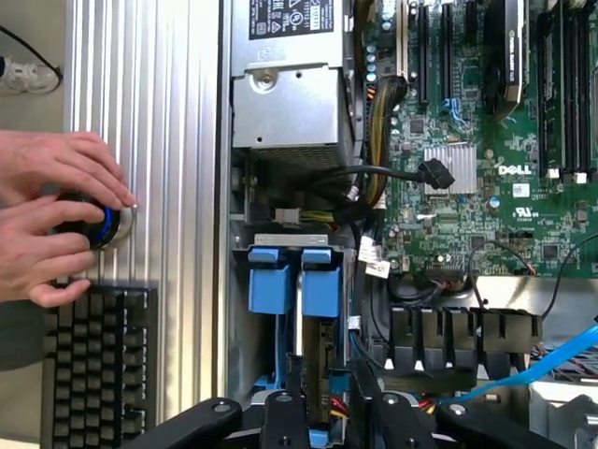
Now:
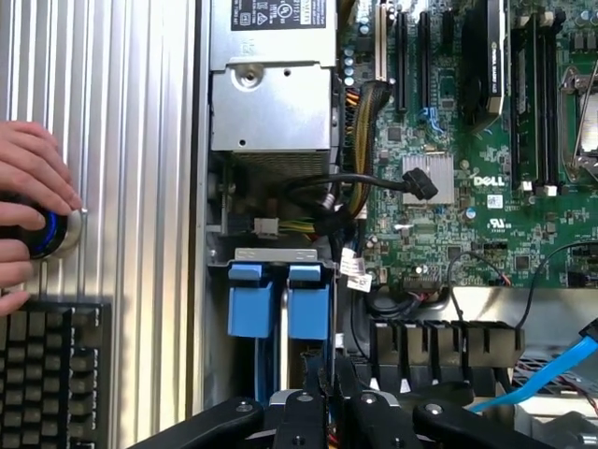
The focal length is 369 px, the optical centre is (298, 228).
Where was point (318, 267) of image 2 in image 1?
[328, 251]
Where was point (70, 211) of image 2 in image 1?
[122, 207]
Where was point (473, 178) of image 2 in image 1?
[498, 167]
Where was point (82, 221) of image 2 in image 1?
[132, 214]
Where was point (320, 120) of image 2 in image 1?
[328, 116]
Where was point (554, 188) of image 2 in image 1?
[584, 175]
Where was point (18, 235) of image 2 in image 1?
[80, 228]
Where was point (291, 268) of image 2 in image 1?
[304, 252]
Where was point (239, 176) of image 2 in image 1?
[261, 170]
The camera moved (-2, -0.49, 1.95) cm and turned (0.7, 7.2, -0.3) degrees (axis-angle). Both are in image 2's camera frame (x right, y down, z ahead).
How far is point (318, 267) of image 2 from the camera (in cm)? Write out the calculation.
Match in image 1: (328, 251)
Lens distortion: small
Corrected for the turn = (328, 251) rotated by (-0.7, -7.2, 0.3) degrees = (281, 256)
Shift in x = 281 − 318 = -37 px
Pixels from centre = 281 − 298 = -17 px
Depth = (focal length × move right − pixels from centre × move ahead) / shift = (369 × (-2) − (-17) × 1.95) / (-37) = (-738 − (-33.15)) / (-37) = -704.85 / (-37) = 19.1 cm
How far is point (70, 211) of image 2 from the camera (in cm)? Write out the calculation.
Match in image 1: (122, 207)
Lens distortion: small
Corrected for the turn = (122, 207) rotated by (-0.7, -7.2, 0.3) degrees = (61, 209)
Shift in x = 61 − 70 = -9 px, too small to triangulate
Depth by eye ≈ 35.4 cm
